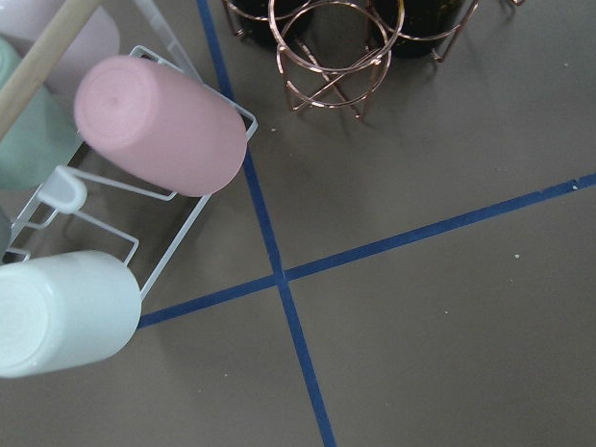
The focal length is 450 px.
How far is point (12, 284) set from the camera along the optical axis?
228 millimetres

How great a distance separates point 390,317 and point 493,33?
26.8 centimetres

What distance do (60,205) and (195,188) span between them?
0.09 m

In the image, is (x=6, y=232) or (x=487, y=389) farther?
(x=487, y=389)

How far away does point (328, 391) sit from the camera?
371 mm

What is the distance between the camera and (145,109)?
241 millimetres

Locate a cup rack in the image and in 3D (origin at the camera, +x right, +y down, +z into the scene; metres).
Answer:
(136, 233), at (-0.141, 0.008, 0.390)

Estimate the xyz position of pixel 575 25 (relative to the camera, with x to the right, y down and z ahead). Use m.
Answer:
(0.248, -0.177, 0.397)

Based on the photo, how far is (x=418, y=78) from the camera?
0.40 m

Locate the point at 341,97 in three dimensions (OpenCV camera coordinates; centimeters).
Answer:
(3.9, -11.1, 39.4)

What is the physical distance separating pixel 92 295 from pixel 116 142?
88 millimetres

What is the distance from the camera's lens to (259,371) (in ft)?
1.23

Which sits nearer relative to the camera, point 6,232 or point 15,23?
point 15,23

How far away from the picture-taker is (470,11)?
344mm

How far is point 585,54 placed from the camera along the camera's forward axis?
0.39m

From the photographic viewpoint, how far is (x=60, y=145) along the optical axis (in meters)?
0.31

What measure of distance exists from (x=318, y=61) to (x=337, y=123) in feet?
0.20

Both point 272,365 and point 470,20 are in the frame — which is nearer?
point 272,365
